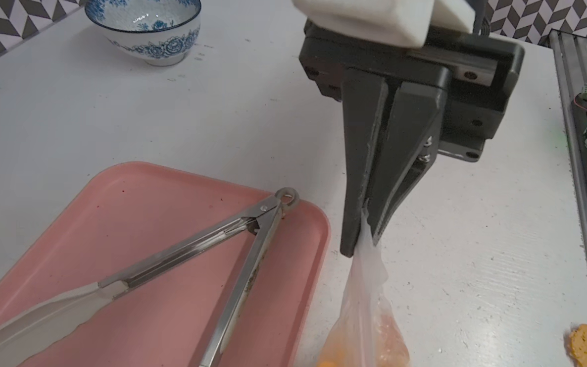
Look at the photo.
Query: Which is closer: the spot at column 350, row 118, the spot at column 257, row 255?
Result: spot at column 350, row 118
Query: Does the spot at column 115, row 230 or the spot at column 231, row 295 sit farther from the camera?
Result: spot at column 115, row 230
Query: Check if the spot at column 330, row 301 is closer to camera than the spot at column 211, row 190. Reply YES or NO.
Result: YES
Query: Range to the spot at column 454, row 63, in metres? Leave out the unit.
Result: 0.136
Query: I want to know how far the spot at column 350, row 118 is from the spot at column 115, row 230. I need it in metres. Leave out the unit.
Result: 0.261
